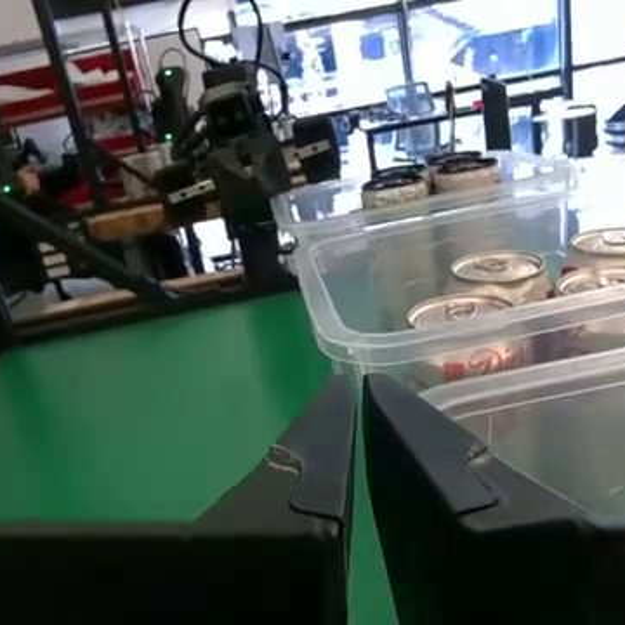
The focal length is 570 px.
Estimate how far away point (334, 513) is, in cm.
6.1
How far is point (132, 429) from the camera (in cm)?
48.5
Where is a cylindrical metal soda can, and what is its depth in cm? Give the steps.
Position in the image: (396, 190)
Endpoints: (362, 196), (427, 185)
Apparent size = √((427 − 362)² + (196 − 185)²) = 66 px
Real size ≈ 5.3 cm
Distance = focal length × real size ÷ apparent size = 570 × 5.3 ÷ 66 = 45.8 cm
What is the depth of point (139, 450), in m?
0.454
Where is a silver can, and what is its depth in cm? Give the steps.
Position in the image: (504, 275)
Endpoints: (453, 265), (548, 283)
Apparent size = √((548 − 453)² + (283 − 265)²) = 97 px
Real size ≈ 5.7 cm
Distance = focal length × real size ÷ apparent size = 570 × 5.7 ÷ 97 = 33.5 cm
